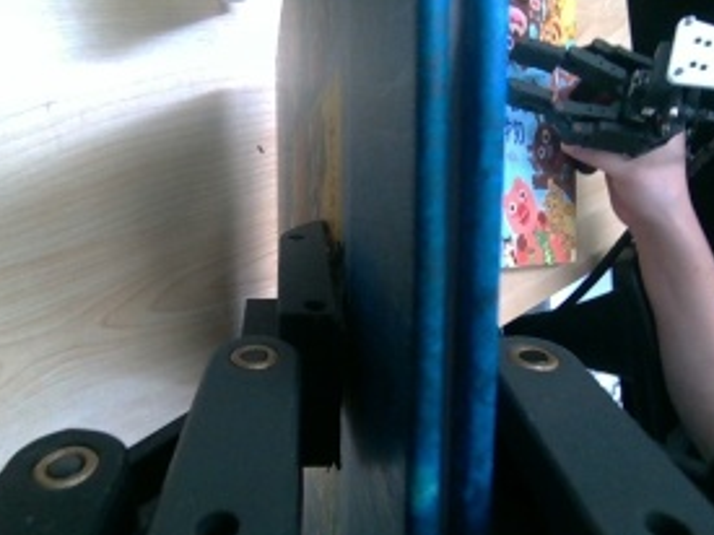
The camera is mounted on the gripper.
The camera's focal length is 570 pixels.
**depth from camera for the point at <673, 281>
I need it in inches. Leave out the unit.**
20.7

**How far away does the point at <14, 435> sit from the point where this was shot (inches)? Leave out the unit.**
10.5

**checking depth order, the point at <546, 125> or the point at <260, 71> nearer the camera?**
point at <260, 71>

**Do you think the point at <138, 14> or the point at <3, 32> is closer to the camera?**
point at <3, 32>

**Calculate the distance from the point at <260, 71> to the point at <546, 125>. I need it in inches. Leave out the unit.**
11.6

